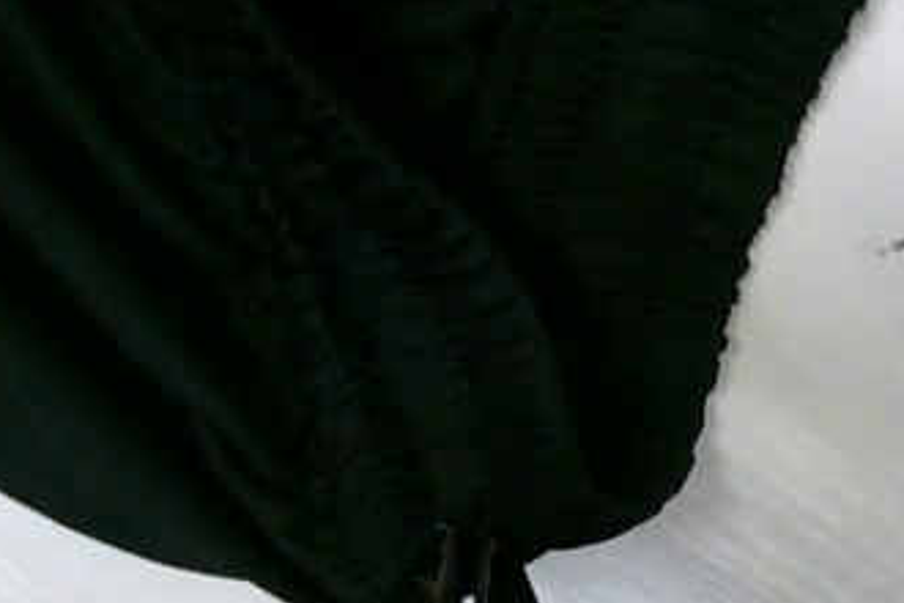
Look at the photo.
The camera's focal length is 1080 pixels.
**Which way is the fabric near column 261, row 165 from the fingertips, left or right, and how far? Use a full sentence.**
Lining my fingers up with the fabric near column 261, row 165 takes a sideways move of 3.3 cm left.

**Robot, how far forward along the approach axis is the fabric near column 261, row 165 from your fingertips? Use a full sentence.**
Only counting the approach direction, the fabric near column 261, row 165 is forward of the fingertip plane by 5.2 cm.

